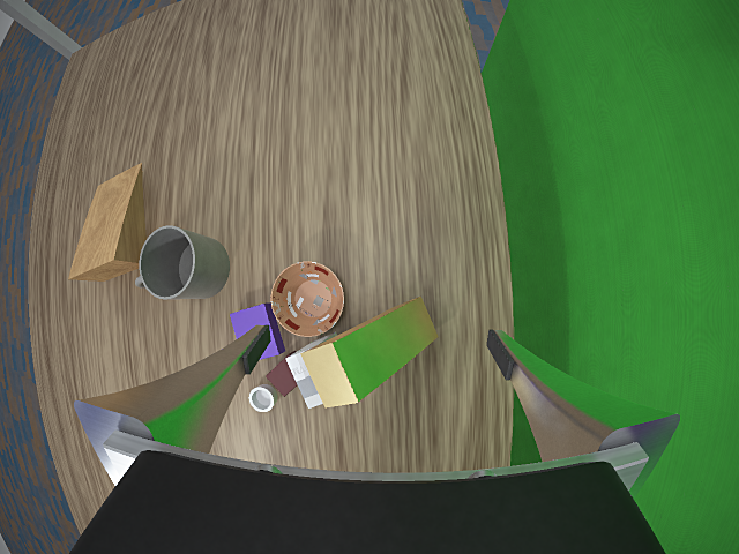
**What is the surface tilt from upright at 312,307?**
~90 deg

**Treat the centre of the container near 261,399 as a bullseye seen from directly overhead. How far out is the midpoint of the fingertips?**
~20.9 cm

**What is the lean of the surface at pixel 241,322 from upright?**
~90 deg

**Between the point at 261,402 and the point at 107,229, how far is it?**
~35.2 cm

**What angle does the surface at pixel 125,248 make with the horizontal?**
~90 deg

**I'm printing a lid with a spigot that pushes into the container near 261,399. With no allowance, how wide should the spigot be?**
~2.8 cm

